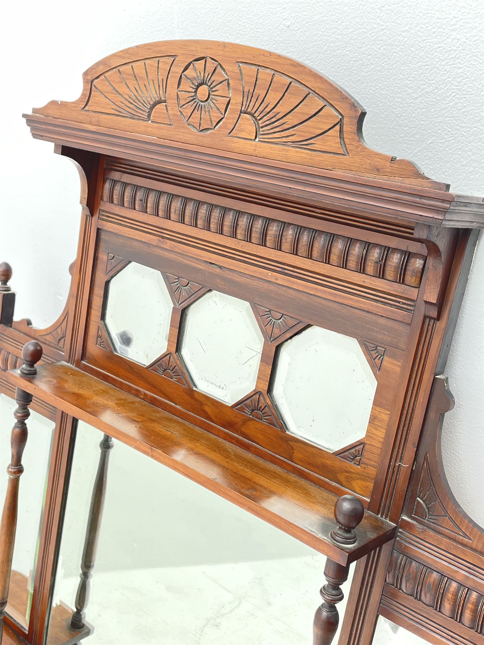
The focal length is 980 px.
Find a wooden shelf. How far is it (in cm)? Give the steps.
Position in the image: (207, 459)
Opposite edges: (10, 372), (375, 546)
Size in the image = sqrt((375 - 10)^2 + (546 - 372)^2) = 404 px
Real size ≈ 58.6 cm
Distance = focal length * real size / size in the image = 980 * 58.6 / 404 = 142.1 cm
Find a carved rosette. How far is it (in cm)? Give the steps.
Position in the image: (203, 93)
Opposite edges: (201, 131), (205, 56)
Size in the image = sqrt((205 - 201)^2 + (131 - 56)^2) = 75 px
Real size ≈ 10.5 cm
Distance = focal length * real size / size in the image = 980 * 10.5 / 75 = 137.2 cm
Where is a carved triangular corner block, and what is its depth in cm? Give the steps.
Position in the image: (433, 504)
Opposite edges: (423, 460), (468, 539)
Size in the image = sqrt((468 - 423)^2 + (539 - 460)^2) = 91 px
Real size ≈ 12.1 cm
Distance = focal length * real size / size in the image = 980 * 12.1 / 91 = 130.3 cm
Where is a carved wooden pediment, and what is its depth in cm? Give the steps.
Position in the image: (230, 105)
Opposite edges: (85, 76), (440, 186)
Size in the image = sqrt((440 - 85)^2 + (186 - 76)^2) = 372 px
Real size ≈ 50.5 cm
Distance = focal length * real size / size in the image = 980 * 50.5 / 372 = 133.0 cm
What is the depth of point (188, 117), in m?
1.380
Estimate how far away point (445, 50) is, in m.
1.315
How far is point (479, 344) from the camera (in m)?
1.309
